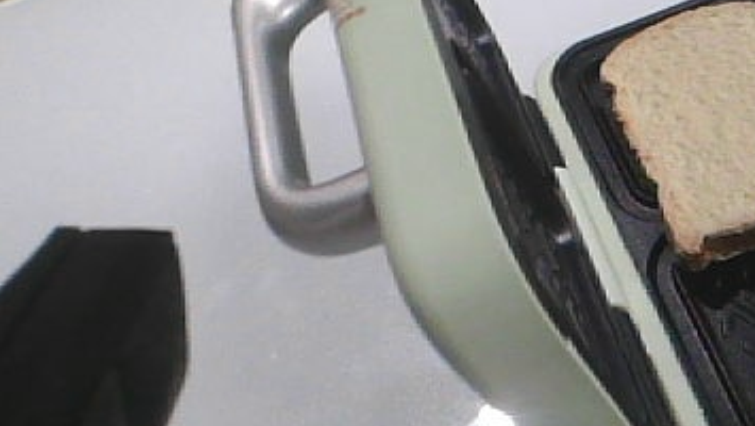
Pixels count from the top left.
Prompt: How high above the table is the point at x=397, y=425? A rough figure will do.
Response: 0 centimeters

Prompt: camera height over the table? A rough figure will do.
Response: 44 centimeters

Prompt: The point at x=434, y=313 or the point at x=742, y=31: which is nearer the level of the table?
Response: The point at x=742, y=31

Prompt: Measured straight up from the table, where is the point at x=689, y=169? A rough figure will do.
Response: 7 centimeters

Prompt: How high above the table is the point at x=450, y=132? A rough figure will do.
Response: 24 centimeters

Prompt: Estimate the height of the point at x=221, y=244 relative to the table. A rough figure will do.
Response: 0 centimeters

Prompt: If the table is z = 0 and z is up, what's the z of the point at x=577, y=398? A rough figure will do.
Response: 18 centimeters

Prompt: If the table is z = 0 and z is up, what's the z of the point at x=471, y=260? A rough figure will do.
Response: 23 centimeters

